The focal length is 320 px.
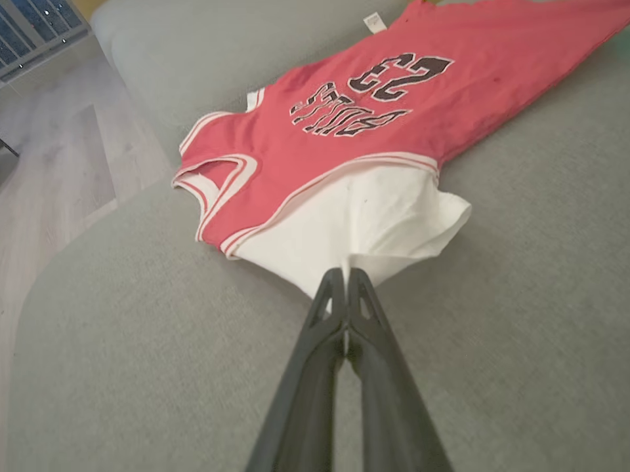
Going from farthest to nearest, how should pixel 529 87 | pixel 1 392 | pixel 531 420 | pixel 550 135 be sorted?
pixel 1 392 → pixel 529 87 → pixel 550 135 → pixel 531 420

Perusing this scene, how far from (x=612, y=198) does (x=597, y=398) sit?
0.128 metres

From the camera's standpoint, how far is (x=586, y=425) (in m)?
0.137

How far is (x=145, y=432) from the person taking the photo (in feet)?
0.652

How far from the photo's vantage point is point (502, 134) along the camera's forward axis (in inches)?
9.55

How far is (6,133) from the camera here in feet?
7.349

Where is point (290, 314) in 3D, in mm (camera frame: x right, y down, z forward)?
(-16, 52, 211)

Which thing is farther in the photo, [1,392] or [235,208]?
[1,392]

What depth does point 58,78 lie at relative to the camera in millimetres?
2779

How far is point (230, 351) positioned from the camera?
21.0 cm

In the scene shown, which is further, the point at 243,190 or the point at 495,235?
the point at 243,190

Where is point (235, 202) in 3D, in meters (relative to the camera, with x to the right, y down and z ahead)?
(-0.068, -0.029, 0.284)

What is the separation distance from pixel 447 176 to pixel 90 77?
3021 mm

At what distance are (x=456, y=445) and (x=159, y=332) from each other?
209 mm

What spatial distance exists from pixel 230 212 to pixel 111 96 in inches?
86.00

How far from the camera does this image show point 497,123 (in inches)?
9.75

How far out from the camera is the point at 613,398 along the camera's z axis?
0.455 ft

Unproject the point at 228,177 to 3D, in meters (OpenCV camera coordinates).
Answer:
(-0.081, -0.054, 0.312)

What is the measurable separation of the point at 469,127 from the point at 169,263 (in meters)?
0.273

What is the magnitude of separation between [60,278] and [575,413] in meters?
0.446

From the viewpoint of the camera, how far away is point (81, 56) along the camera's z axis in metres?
2.944

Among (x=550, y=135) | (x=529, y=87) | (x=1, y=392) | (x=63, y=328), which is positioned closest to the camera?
(x=550, y=135)

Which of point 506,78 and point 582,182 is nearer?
point 582,182
